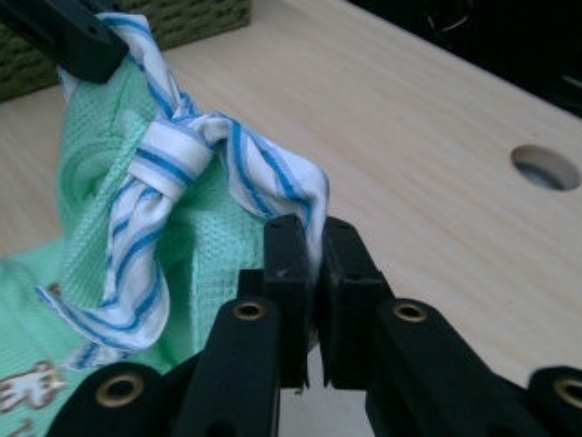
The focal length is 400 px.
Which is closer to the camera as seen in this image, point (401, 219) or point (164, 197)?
point (164, 197)

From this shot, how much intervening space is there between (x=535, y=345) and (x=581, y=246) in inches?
3.38

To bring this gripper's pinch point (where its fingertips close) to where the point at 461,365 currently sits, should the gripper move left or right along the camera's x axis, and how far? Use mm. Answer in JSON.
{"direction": "right", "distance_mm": 22}

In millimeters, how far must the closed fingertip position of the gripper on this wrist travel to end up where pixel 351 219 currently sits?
142

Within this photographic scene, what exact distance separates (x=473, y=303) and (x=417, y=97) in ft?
0.638

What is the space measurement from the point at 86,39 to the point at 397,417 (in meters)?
0.133

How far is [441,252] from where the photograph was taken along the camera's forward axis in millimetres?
241

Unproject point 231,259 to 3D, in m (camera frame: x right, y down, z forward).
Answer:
(-0.014, 0.010, 0.095)

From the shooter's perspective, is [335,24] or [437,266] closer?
[437,266]

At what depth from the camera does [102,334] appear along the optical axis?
0.309 ft

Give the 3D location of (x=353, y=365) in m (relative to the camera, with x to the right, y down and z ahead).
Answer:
(0.012, 0.027, 0.075)

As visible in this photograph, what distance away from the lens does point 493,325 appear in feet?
0.703

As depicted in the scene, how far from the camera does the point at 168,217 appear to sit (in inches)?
3.62

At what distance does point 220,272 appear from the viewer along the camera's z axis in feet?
0.310

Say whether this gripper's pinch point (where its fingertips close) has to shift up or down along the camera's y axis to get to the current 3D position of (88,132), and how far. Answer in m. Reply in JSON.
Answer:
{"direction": "up", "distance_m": 0.036}

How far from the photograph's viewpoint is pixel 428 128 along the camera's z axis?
317mm

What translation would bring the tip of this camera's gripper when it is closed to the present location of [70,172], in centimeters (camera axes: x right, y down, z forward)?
(-7.3, -2.1, 1.0)

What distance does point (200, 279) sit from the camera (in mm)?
95

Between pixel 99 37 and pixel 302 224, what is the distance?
3.63 inches

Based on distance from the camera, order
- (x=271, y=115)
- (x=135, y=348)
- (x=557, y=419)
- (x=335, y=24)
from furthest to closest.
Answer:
(x=335, y=24) > (x=271, y=115) > (x=135, y=348) > (x=557, y=419)

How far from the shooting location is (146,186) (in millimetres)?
91

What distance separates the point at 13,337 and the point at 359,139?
24.9 centimetres

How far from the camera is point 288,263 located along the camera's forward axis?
76 mm

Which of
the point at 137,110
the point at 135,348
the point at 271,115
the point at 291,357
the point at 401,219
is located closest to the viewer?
the point at 291,357

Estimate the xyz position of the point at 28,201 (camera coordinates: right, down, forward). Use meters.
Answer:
(-0.162, -0.011, 0.233)

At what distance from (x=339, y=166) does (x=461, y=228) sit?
8.8cm

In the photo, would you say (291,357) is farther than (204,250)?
No
